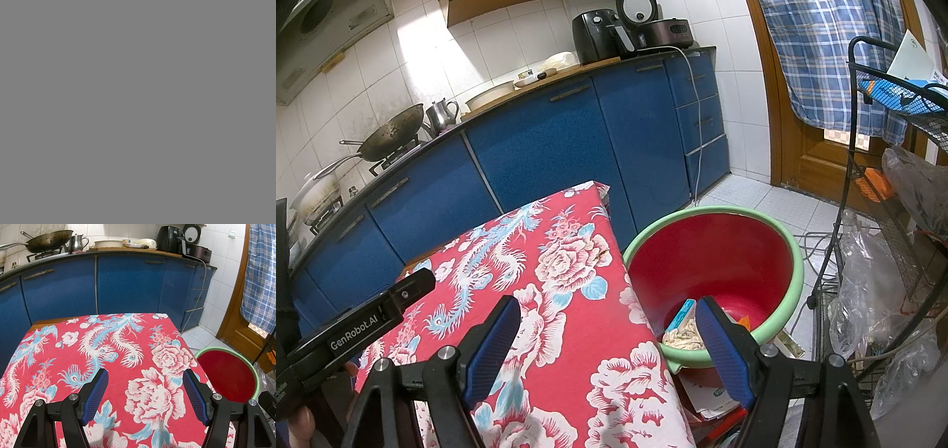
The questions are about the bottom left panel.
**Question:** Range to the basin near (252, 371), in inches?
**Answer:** 11.5

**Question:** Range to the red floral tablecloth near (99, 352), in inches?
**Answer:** 12.9

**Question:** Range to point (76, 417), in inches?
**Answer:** 2.3

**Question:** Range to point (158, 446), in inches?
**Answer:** 6.1

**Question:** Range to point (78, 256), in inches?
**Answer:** 18.2

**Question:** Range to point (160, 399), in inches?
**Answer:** 9.2

